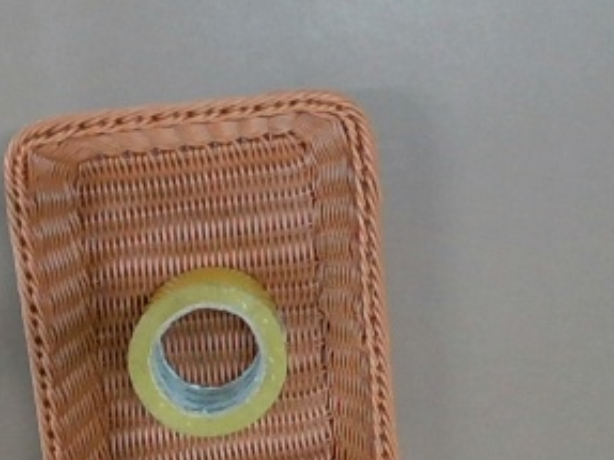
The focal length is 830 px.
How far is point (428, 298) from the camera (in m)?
0.616
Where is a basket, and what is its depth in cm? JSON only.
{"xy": [129, 200], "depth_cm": 60.6}
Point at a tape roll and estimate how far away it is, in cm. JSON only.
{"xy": [200, 409], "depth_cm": 58.1}
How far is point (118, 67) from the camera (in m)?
0.594
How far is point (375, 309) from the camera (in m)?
0.556
